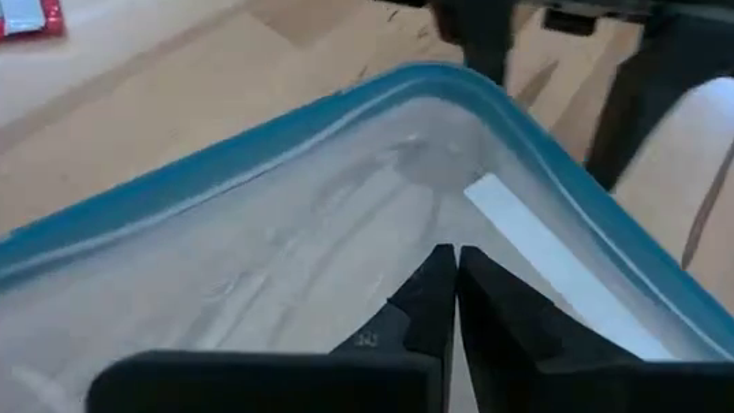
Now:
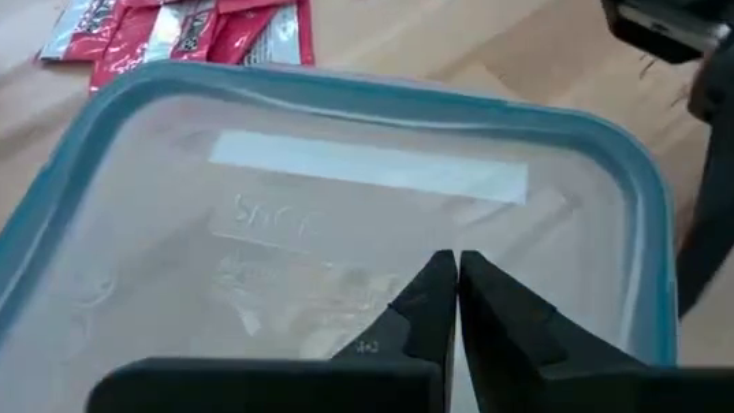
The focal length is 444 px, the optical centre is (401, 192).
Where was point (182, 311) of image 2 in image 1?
out of view
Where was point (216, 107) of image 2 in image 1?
out of view
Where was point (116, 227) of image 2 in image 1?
out of view
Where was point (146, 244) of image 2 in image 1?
out of view
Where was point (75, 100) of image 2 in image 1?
out of view
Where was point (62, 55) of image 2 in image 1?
out of view
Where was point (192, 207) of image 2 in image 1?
out of view
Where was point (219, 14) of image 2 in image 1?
out of view
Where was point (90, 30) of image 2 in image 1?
out of view
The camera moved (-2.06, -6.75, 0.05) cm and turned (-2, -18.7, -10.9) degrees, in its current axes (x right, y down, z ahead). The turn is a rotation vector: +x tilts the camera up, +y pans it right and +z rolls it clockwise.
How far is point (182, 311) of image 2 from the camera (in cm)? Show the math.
Same point in image 1: out of view, so can't triangulate
Depth ≈ 17.5 cm
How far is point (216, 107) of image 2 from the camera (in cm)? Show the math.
Same point in image 1: out of view, so can't triangulate
Depth ≈ 20.4 cm
